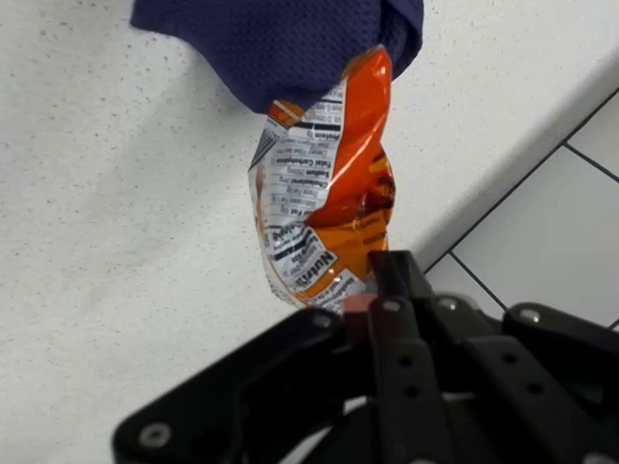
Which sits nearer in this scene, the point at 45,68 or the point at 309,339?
the point at 309,339

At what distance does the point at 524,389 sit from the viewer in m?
0.090

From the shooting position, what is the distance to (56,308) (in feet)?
1.360

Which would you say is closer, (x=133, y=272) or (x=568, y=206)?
(x=133, y=272)

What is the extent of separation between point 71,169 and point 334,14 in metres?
0.199

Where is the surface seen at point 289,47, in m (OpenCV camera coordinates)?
(-0.011, -0.104, 0.282)

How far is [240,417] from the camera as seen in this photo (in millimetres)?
93

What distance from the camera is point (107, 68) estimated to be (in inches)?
11.90

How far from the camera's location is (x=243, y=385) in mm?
98

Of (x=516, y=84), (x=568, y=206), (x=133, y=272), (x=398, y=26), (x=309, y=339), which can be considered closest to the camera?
(x=309, y=339)

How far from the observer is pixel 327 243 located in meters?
0.171

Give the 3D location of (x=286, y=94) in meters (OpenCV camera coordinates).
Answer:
(-0.014, -0.085, 0.309)

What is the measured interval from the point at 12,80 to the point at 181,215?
16.1cm

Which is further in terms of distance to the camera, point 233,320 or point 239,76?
point 233,320

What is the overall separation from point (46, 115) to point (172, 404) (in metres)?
0.270

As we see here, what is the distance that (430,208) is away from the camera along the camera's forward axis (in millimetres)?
602

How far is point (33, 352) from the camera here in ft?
1.434

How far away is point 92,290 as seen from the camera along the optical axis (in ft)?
1.380

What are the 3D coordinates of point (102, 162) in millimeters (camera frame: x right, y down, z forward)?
(-142, -48, 343)

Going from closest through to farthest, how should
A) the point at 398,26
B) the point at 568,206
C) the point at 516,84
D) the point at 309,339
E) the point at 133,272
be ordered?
the point at 309,339, the point at 398,26, the point at 133,272, the point at 516,84, the point at 568,206

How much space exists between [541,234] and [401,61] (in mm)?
434

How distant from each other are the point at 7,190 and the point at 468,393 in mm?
324

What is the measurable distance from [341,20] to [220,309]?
1.110ft
